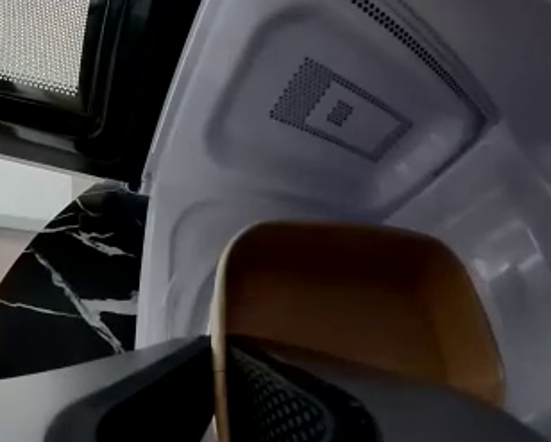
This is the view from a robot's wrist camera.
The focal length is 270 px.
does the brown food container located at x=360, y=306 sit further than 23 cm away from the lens No
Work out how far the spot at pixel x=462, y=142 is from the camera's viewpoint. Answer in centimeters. 23.5
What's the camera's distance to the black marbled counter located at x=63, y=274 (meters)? 0.155
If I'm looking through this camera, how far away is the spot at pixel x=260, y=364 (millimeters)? 90
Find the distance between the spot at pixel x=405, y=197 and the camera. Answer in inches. 11.8
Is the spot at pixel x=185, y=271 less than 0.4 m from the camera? Yes
